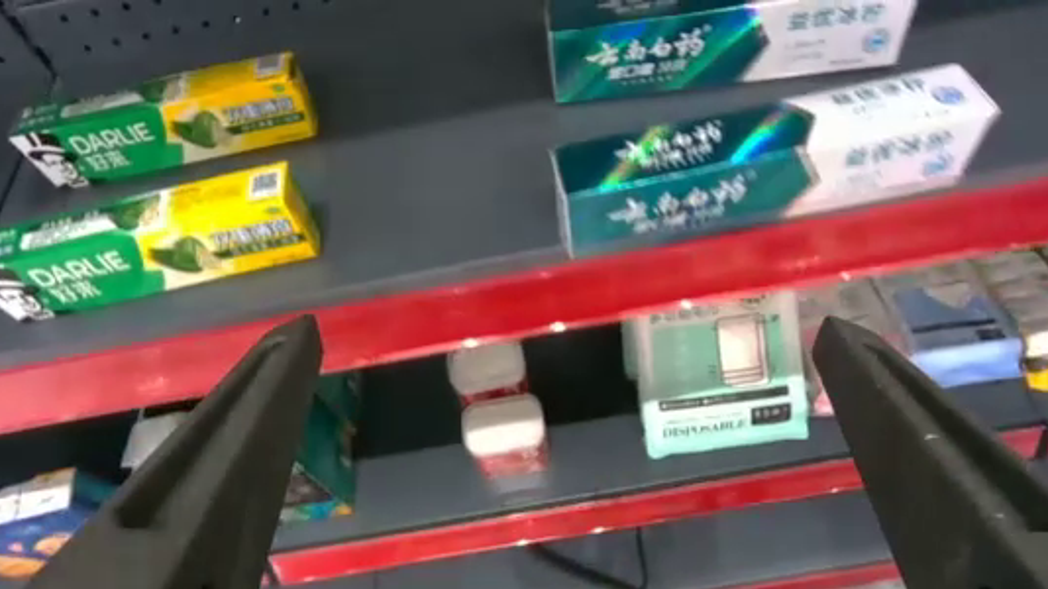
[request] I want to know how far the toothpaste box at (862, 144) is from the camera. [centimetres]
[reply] 30.8 cm
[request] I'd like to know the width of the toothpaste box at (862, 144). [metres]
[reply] 0.056 m
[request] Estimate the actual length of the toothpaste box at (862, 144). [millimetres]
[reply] 216 mm
